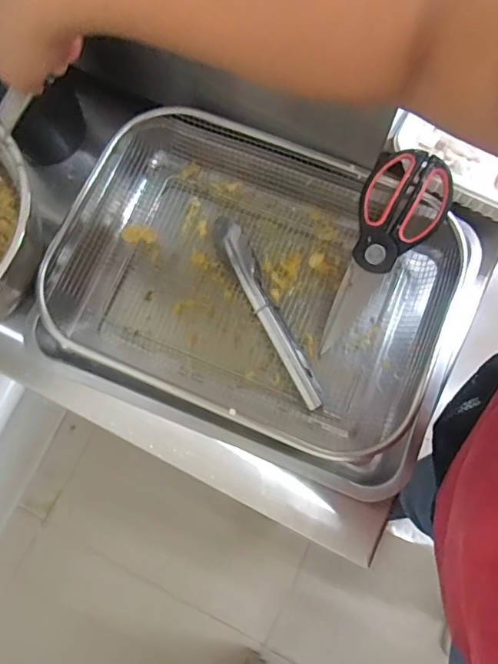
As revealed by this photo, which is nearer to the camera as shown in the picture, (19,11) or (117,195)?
(19,11)

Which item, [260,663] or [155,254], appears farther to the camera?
[260,663]

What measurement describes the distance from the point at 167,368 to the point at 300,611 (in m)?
0.956

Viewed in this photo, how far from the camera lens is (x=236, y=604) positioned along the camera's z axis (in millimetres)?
1199

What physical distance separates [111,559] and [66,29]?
1.170 metres

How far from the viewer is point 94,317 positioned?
0.532 meters

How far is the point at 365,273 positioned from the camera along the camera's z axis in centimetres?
49.3

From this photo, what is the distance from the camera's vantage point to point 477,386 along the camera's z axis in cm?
50.2

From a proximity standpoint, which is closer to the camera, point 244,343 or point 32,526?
point 244,343

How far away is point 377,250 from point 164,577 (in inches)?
40.36

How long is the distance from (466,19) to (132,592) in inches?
49.42

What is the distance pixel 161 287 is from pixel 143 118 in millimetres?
172

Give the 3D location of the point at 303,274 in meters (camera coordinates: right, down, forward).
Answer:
(0.057, -0.060, 0.537)

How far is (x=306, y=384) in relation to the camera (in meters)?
0.481

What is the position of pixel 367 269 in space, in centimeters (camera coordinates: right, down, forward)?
(11.5, -6.0, 49.1)

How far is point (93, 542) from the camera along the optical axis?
1.197 meters

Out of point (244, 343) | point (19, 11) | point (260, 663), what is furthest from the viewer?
point (260, 663)

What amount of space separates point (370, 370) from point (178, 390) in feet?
0.647

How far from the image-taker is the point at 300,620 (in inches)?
47.21

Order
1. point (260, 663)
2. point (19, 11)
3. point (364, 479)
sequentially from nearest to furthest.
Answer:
1. point (19, 11)
2. point (364, 479)
3. point (260, 663)

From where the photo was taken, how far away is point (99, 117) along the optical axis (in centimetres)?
66.6

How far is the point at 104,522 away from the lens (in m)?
1.228

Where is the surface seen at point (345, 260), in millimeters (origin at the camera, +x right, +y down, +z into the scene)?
(102, -76, 539)
